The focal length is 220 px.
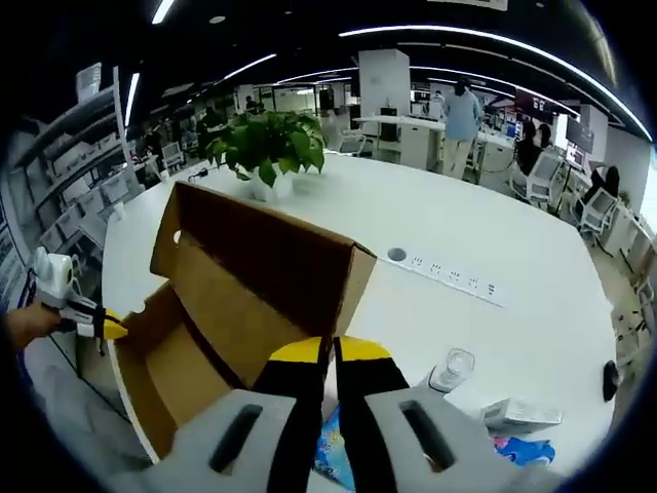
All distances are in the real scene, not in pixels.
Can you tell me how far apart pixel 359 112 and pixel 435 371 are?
6.13m

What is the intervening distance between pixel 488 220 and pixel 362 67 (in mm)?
5747

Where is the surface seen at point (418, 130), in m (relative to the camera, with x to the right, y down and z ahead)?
(1.198, -1.509, 2.473)

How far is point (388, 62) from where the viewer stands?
383.1cm

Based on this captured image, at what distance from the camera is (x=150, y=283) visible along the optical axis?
39.3 centimetres

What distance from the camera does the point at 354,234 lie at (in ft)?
1.62

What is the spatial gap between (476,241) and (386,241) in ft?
0.77

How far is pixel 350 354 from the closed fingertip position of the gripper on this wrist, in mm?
38

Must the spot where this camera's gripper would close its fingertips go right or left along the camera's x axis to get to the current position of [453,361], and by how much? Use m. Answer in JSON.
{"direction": "right", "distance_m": 0.093}

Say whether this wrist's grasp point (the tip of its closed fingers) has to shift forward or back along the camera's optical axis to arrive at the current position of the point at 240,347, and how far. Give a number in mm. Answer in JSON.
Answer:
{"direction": "forward", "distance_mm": 48}

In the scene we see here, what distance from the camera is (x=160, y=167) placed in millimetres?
3862

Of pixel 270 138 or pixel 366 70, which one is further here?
pixel 366 70

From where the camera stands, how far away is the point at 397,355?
0.26 meters

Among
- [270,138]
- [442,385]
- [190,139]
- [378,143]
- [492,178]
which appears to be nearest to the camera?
[442,385]

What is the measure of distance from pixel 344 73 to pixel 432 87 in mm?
2561

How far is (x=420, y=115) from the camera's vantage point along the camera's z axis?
4316 mm

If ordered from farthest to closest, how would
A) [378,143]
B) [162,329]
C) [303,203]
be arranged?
[378,143] > [303,203] > [162,329]

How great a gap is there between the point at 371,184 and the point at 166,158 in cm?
521.8

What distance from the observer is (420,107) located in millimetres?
4209

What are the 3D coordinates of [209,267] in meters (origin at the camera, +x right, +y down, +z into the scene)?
(-0.145, 0.030, 0.233)

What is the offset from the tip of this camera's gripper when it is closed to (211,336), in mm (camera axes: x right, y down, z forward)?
(-139, 46, 66)

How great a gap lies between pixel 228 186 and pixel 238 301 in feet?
2.59

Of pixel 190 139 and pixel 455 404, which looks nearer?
pixel 455 404

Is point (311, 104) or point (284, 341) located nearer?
point (284, 341)

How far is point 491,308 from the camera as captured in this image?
29.2 centimetres

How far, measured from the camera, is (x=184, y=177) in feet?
3.80

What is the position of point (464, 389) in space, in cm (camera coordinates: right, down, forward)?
(18.2, 19.9, 19.8)
